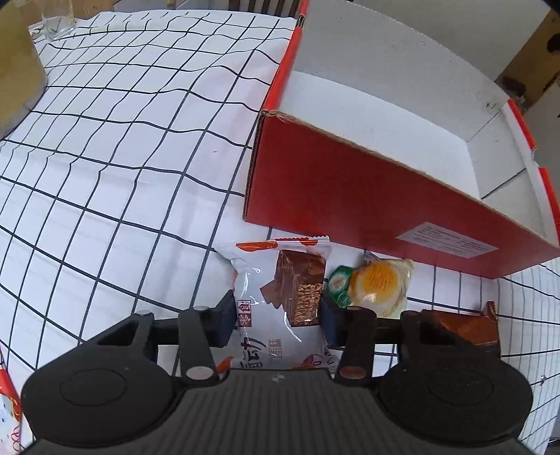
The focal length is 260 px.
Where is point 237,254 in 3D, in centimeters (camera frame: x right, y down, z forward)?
(-2.0, 1.1, 13.7)

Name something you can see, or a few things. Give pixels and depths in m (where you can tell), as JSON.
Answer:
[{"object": "yellow pastry packet", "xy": [378, 284], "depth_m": 0.159}, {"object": "colourful packet", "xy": [7, 402]}, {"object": "brown packet", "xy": [461, 325], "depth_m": 0.152}, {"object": "glass", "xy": [56, 17]}, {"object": "red box", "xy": [350, 195], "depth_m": 0.120}]

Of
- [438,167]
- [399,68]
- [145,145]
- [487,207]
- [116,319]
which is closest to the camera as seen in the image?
[487,207]

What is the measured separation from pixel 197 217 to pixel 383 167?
12.9 cm

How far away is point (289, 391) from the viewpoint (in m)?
0.054

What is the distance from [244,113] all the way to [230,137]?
32 mm

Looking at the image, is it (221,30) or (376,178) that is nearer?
(376,178)

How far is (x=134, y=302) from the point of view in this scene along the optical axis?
151mm

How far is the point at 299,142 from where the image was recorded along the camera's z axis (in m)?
0.094

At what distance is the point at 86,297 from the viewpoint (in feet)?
0.472

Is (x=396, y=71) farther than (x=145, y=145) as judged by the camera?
Yes

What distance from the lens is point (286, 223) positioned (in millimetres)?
171

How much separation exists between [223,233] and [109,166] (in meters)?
0.115

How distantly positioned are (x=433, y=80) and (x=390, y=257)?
0.215m

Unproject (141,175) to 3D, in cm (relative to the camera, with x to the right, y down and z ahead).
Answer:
(-10.5, -4.5, 18.1)

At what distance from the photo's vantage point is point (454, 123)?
26.5 cm

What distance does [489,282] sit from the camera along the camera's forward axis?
213 mm

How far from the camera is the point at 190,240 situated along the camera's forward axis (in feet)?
0.564
